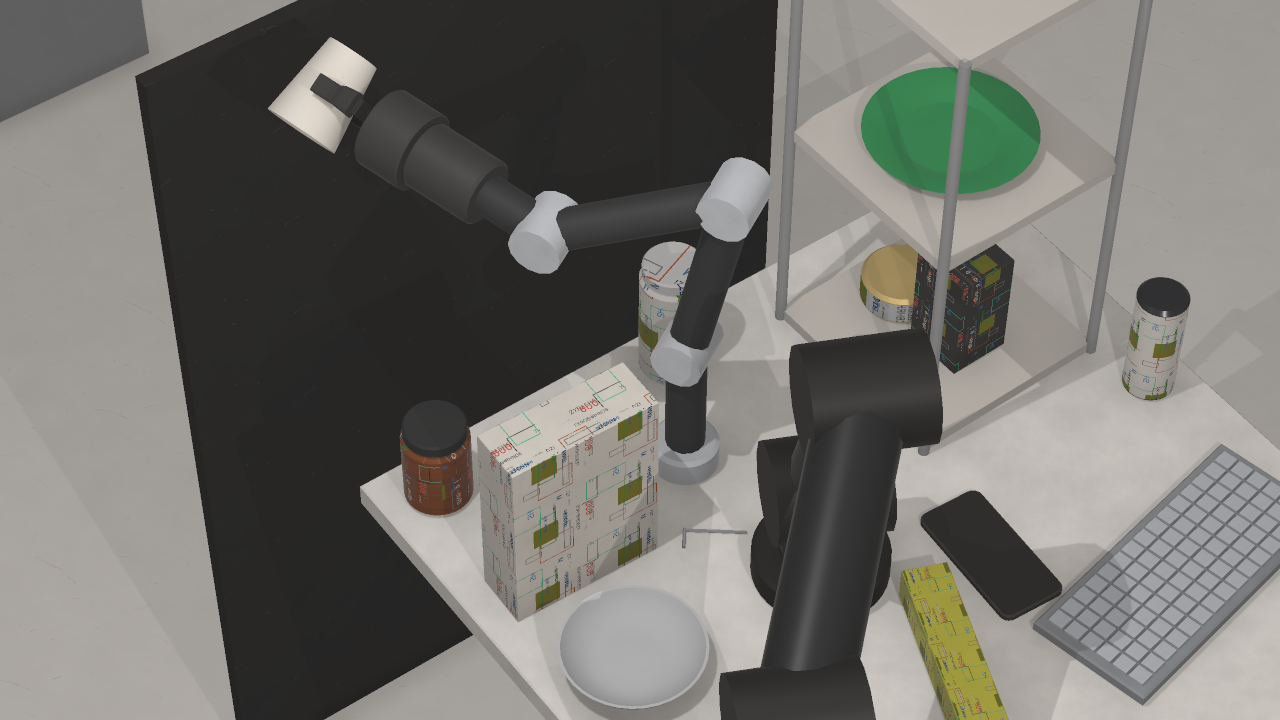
- how far is the hex key at (708,531) from the can at (1155,338) in real life
- 0.48 meters
- Q: distance between pixel (876,142) and the phone at (991,555)?
- 0.41 meters
- What's the camera depth reading for the hex key at (708,531)?
- 3.20 meters
- How far from the camera would you say the can at (1155,338) is?
- 3.24 meters
- What is the distance between the camera and pixel (957,589)?
- 3.10 meters
- How far does the camera sit from pixel (737,209)?
- 2.92 meters
- What is the true 3D distance from pixel (613,228) to the box at (967,305)?
- 0.45 meters
